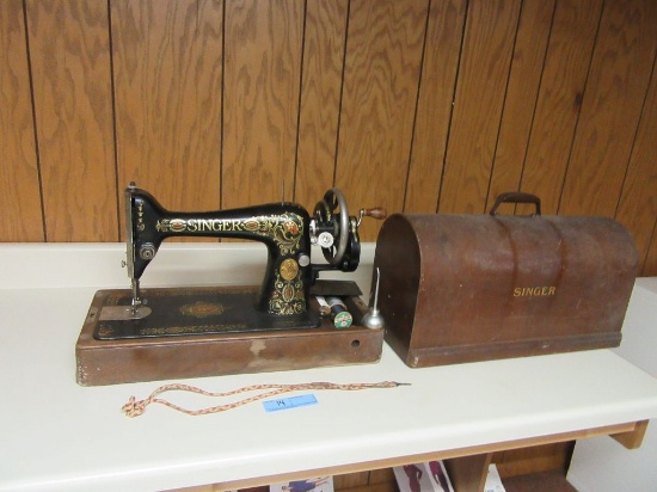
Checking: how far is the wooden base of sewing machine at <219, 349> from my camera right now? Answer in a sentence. From the viewpoint of this photo, the wooden base of sewing machine at <219, 349> is 100.4 centimeters away.
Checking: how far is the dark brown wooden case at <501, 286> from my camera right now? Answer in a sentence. From the viewpoint of this photo, the dark brown wooden case at <501, 286> is 110.5 centimeters away.
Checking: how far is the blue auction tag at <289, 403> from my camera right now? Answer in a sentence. From the viewpoint of this photo, the blue auction tag at <289, 403> is 97.0 centimeters away.
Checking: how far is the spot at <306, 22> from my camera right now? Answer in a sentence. From the viewpoint of this photo, the spot at <306, 22> is 124.7 centimeters away.
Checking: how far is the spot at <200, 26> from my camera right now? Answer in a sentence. From the viewpoint of this photo, the spot at <200, 26> is 120.4 centimeters away.
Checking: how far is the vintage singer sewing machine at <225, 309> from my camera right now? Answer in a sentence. From the viewpoint of this photo, the vintage singer sewing machine at <225, 309> is 109.3 centimeters away.
